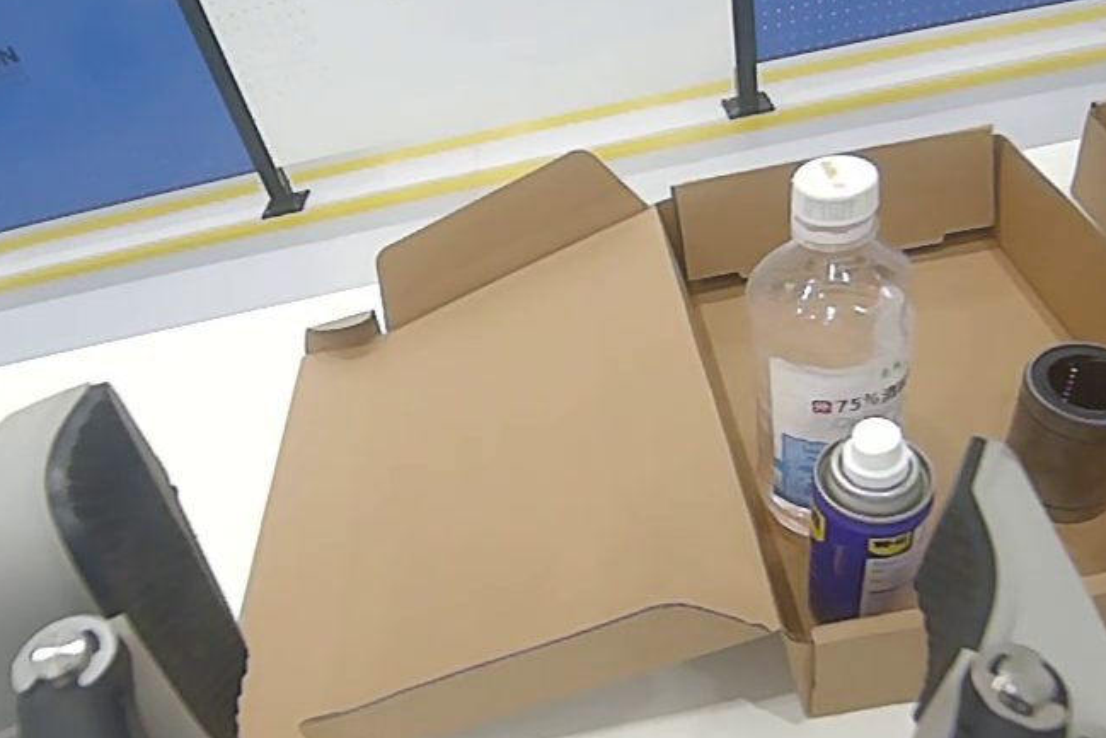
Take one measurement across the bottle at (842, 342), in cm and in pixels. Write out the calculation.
Physical size: about 5.9 cm
Endpoints: (757, 348), (910, 338)
Size in pixels = sqrt((910 - 757)^2 + (348 - 338)^2) = 153 px
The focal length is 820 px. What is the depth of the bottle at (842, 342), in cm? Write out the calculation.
Depth = focal length * physical size / size in pixels = 820 * 5.9 / 153 = 31.6 cm
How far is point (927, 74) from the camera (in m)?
2.278
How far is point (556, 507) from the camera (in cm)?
38.8
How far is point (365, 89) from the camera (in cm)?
238.7
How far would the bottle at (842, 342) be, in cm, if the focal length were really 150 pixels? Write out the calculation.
Depth = focal length * physical size / size in pixels = 150 * 5.9 / 153 = 5.8 cm
